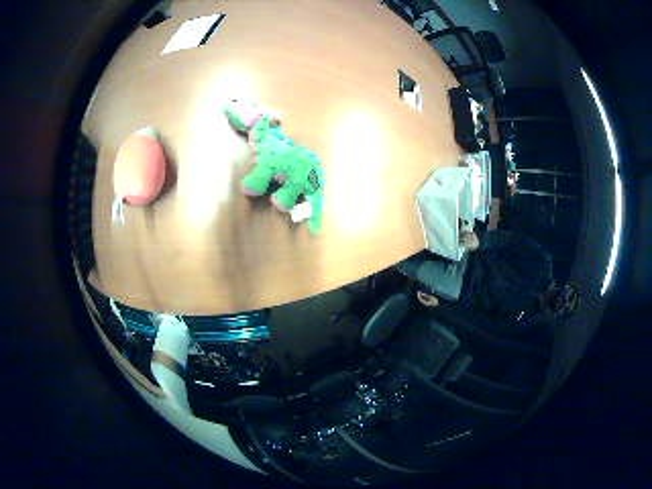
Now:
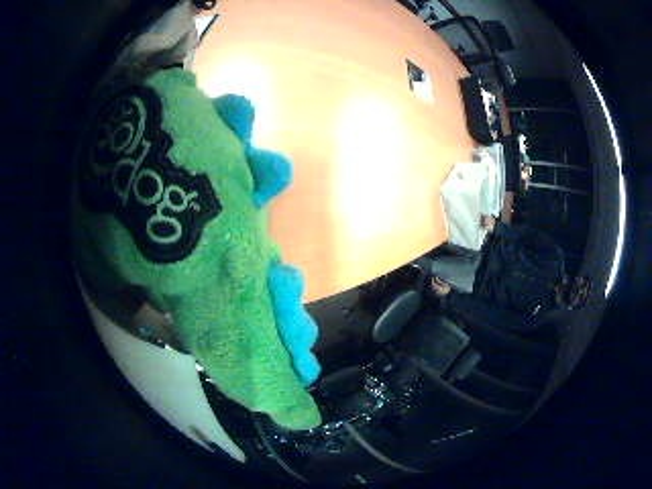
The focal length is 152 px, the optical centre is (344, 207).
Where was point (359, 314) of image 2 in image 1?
[348, 319]
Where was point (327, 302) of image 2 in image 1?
[311, 304]
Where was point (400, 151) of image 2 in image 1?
[387, 157]
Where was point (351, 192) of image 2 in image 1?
[340, 194]
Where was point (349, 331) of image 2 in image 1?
[338, 335]
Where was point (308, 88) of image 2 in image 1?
[303, 95]
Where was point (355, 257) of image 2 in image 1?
[343, 257]
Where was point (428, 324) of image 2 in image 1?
[418, 328]
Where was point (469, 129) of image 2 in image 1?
[456, 137]
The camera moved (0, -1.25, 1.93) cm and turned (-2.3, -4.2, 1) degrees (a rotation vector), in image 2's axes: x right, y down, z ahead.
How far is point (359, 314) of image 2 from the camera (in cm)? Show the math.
Same point in image 1: (348, 319)
Lens distortion: too large to triangulate
Estimated depth: about 148.3 cm
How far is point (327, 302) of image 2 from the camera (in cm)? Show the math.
Same point in image 1: (311, 304)
Lens distortion: too large to triangulate
Estimated depth: about 126.6 cm
